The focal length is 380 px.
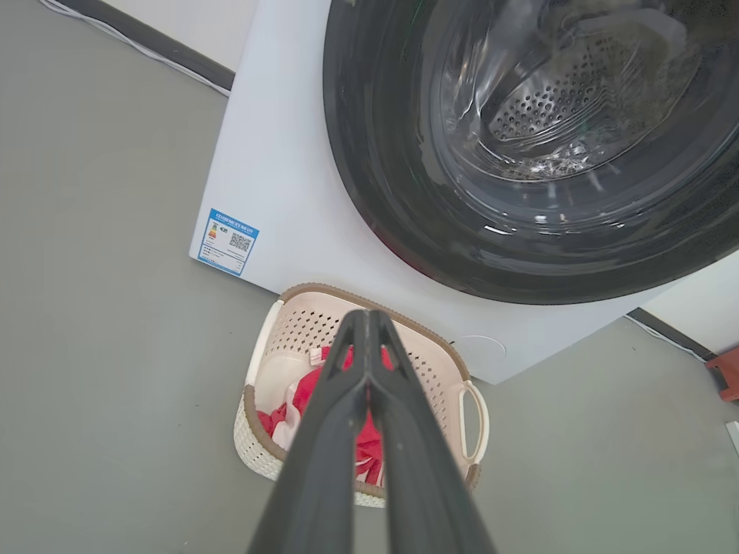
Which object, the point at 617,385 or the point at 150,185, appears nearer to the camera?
the point at 150,185

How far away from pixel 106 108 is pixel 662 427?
5.171ft

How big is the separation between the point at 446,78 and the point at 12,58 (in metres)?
0.863

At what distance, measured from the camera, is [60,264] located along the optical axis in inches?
20.39

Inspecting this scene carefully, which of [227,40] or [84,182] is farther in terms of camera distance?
[227,40]

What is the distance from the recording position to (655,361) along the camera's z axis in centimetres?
128.1

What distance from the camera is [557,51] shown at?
370 millimetres

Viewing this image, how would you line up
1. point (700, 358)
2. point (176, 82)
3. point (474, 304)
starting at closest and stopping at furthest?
point (474, 304)
point (176, 82)
point (700, 358)

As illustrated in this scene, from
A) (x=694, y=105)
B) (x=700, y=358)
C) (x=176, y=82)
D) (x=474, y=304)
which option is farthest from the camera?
(x=700, y=358)

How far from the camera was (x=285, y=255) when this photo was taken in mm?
560

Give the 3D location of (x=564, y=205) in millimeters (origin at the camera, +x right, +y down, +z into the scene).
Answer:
(238, -88, 463)

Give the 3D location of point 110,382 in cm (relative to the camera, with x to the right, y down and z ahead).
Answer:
(-31.7, 12.9, 45.4)

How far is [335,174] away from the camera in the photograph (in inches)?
17.97

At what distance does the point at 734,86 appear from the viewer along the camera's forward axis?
347mm

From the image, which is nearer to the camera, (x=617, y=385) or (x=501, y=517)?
(x=501, y=517)

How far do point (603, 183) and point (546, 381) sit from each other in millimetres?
589

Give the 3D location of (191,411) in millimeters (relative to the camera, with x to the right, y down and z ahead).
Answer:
(-229, 173, 478)

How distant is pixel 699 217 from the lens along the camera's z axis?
1.378 ft

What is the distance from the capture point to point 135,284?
1.807 feet

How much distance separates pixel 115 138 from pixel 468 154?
660 millimetres

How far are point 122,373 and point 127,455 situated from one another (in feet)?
0.337

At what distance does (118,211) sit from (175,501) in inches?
17.90

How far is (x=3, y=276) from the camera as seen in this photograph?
18.57 inches
